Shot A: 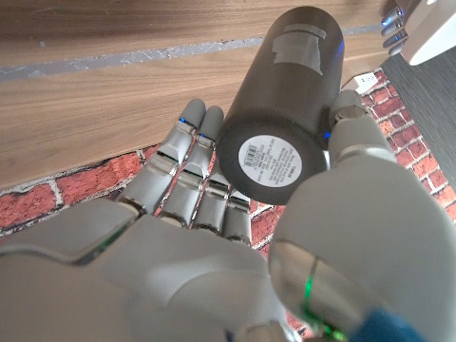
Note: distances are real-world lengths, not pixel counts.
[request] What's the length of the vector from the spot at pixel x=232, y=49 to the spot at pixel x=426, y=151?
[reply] About 99.9 cm.
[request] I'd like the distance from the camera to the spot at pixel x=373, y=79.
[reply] About 82.2 cm.
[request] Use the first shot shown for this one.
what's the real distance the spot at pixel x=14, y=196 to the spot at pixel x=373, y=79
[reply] About 114.0 cm.
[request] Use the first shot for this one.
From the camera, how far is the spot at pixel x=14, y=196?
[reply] About 44.6 cm.
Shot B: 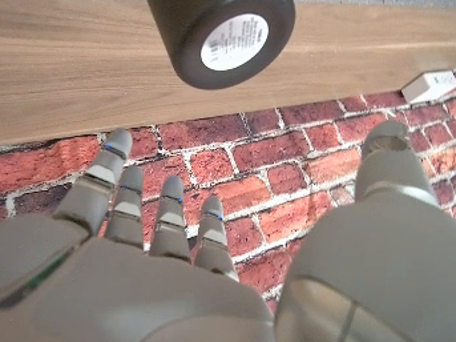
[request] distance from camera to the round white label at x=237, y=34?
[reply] About 15.9 cm.
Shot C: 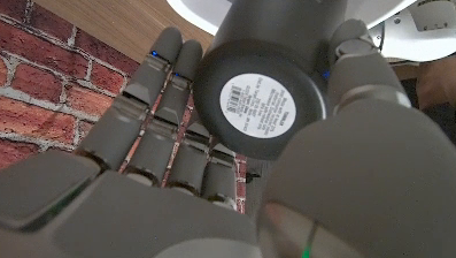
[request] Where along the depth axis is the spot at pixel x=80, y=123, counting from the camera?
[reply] About 55.0 cm.
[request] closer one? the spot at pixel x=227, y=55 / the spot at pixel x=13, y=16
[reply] The spot at pixel x=227, y=55.
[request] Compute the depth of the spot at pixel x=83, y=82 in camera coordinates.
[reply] About 57.0 cm.
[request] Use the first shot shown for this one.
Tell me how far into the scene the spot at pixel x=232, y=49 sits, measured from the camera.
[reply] About 37.9 cm.
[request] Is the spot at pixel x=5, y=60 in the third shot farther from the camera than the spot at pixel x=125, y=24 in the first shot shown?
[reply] Yes.
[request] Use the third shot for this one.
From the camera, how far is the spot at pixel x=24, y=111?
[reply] About 47.0 cm.
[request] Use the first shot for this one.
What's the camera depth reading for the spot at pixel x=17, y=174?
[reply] About 41.0 cm.
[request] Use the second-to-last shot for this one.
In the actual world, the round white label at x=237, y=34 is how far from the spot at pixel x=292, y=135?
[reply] About 53.1 cm.
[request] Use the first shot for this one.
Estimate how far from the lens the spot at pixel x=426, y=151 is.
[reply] About 88.7 cm.
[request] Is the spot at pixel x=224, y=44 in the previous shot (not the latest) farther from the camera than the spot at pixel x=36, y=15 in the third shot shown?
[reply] No.
